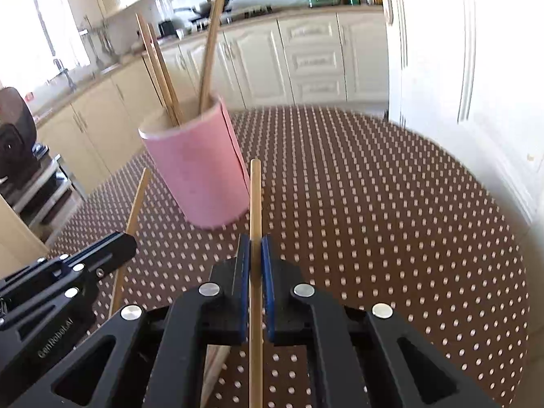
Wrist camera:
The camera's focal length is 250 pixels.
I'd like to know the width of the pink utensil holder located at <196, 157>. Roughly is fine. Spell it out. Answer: seven centimetres
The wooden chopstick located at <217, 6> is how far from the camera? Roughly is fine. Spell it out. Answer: twenty-one centimetres
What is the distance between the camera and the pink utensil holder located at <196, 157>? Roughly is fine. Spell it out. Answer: twenty centimetres
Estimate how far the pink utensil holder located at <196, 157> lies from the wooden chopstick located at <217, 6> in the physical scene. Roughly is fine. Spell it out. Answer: sixteen centimetres
